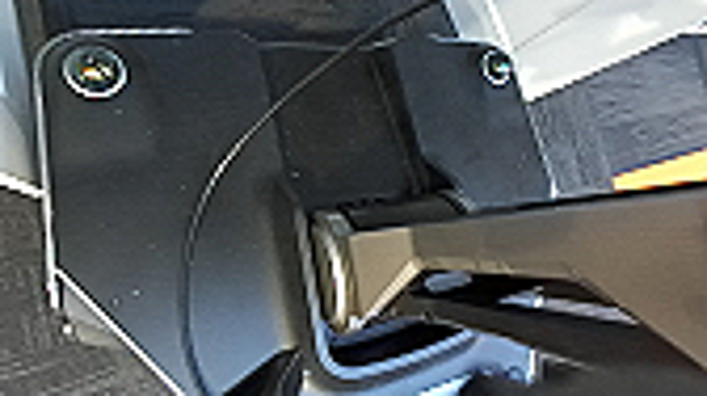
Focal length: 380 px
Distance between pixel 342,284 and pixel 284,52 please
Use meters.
0.358 meters or so.
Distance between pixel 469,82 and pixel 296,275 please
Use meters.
0.409 meters or so.
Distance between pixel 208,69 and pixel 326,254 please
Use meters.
0.263 meters or so.
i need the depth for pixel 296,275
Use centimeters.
Looks like 40.0 centimeters.
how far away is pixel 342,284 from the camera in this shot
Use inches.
It's roughly 13.8 inches from the lens.
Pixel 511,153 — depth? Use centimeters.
58.9 centimeters or so.
